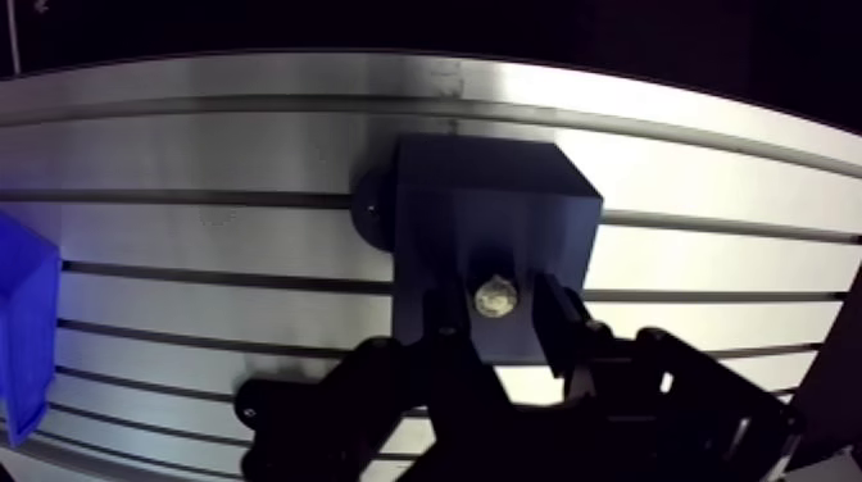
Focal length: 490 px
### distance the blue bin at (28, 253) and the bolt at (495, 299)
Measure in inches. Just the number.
10.8

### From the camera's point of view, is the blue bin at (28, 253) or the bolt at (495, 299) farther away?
blue bin

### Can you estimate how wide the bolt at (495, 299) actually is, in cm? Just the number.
1.6

